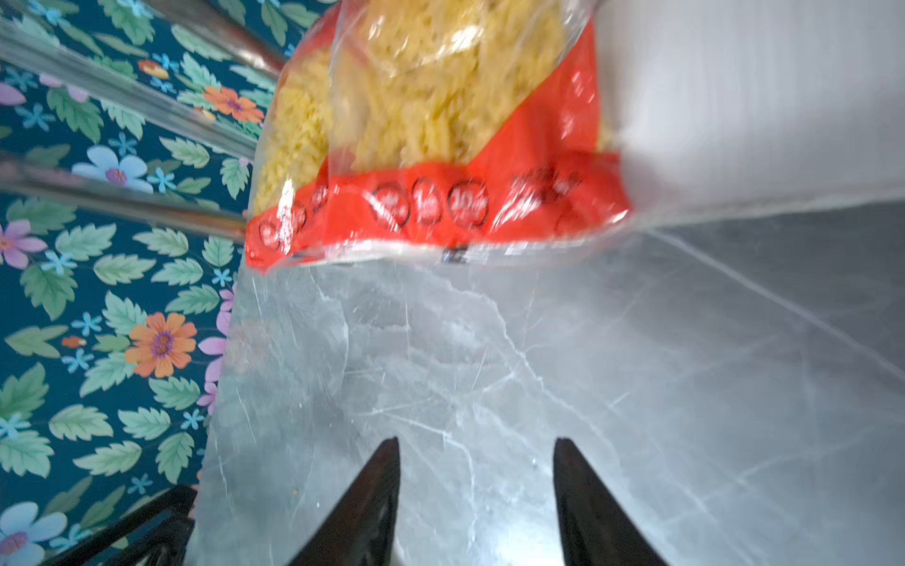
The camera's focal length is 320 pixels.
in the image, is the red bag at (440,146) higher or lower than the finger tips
Higher

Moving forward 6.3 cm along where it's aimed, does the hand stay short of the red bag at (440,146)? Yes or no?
Yes

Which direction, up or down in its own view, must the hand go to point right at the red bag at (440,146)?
up

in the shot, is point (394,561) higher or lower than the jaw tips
Lower

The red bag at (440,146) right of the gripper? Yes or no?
No

